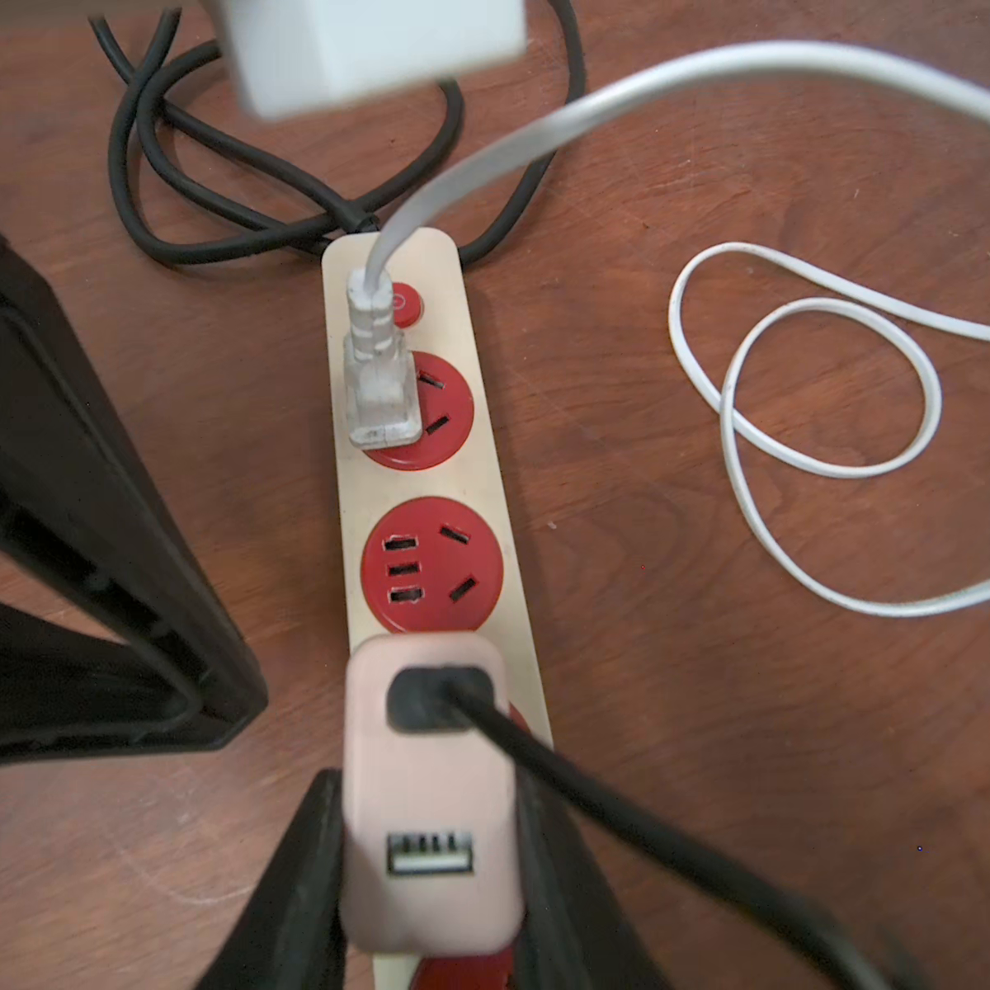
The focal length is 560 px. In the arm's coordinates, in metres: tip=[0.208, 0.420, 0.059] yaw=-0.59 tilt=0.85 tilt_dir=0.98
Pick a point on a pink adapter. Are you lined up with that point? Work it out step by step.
Pink adapter: pixel (428, 771)
Going straight down, the gripper lands at: (437, 803)
Error right in the image ≈ -0.002 m
Error up in the image ≈ 0.006 m
Image right, in the arm's axes = (cos(yaw), sin(yaw)) = (cos(-0.59), sin(-0.59)) = (0.831, -0.556)
Image up, in the arm's axes = (-sin(yaw), cos(yaw)) = (0.556, 0.831)
Move = error right × image right + error up × image up = -0.002 × (0.831, -0.556) + 0.006 × (0.556, 0.831) = (0.002, 0.006) m
New position = tip + move = (0.208, 0.420) + (0.002, 0.006) = (0.210, 0.426) m
Length of the move = √(0.002² + 0.006²) = 0.006 m
Lined up (within 0.02 m)? 0.006 < 0.02, so yes
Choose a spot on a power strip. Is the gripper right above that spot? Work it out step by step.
Power strip: pixel (428, 484)
Going straight down, the gripper lands at: (437, 803)
Error right in the image ≈ -0.002 m
Error up in the image ≈ 0.068 m
Image right, in the arm's axes = (cos(yaw), sin(yaw)) = (cos(-0.59), sin(-0.59)) = (0.831, -0.556)
Image up, in the arm's axes = (-sin(yaw), cos(yaw)) = (0.556, 0.831)
Move = error right × image right + error up × image up = -0.002 × (0.831, -0.556) + 0.068 × (0.556, 0.831) = (0.036, 0.058) m
New position = tip + move = (0.208, 0.420) + (0.036, 0.058) = (0.244, 0.478) m
Length of the move = √(0.036² + 0.058²) = 0.068 m
Lined up (within 0.02 m)? 0.068 ≥ 0.02, so no
